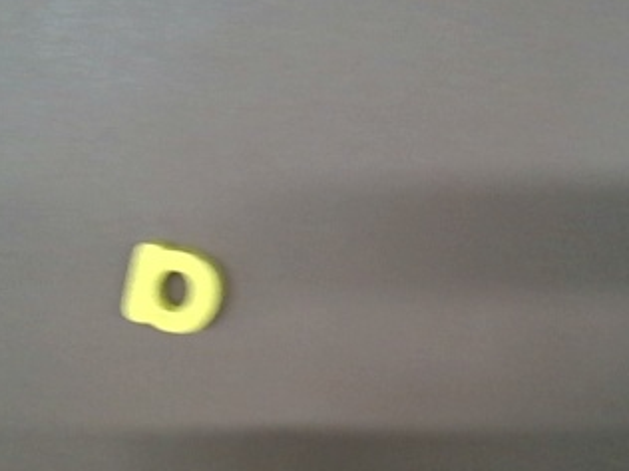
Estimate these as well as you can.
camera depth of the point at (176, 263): 8.4 inches
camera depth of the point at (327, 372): 8.8 inches
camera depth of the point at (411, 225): 8.5 inches
